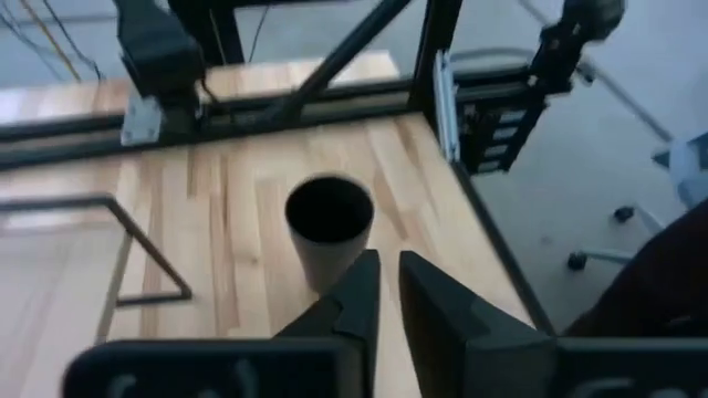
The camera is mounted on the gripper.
Prompt: Say the depth of the spot at (x=591, y=217). Answer in inches.
Response: 57.1 inches

Prompt: What distance separates the spot at (x=680, y=82) from the spot at (x=66, y=142)? Answer in inches.
Response: 111.4 inches

Prompt: What's the depth of the spot at (x=407, y=310) in this frame? Answer in inches.
Response: 3.5 inches

Prompt: What's the camera's distance to the spot at (x=680, y=82)? Answer in inches.
Response: 80.9 inches

Prompt: Please tell me whether the spot at (x=366, y=289) or the spot at (x=342, y=179) is farther from the camera.
Response: the spot at (x=342, y=179)

Prompt: please estimate depth for the spot at (x=187, y=248)
Answer in inches.
Response: 16.6 inches

